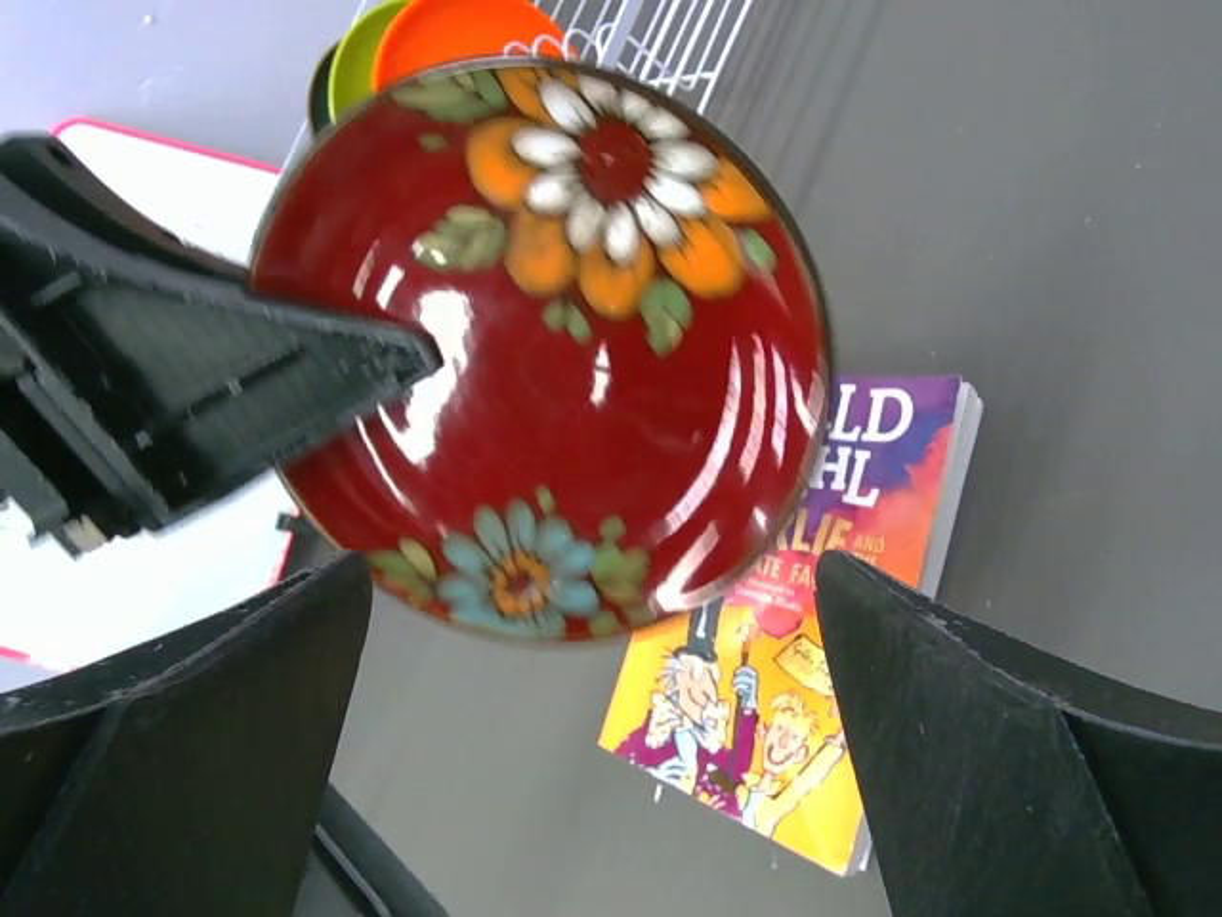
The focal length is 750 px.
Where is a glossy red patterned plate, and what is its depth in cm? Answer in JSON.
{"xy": [604, 449], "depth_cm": 20.3}
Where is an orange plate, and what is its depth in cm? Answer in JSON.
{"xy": [434, 33], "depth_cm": 45.0}
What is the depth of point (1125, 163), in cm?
31.0
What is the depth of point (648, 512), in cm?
20.6
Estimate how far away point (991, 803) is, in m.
0.083
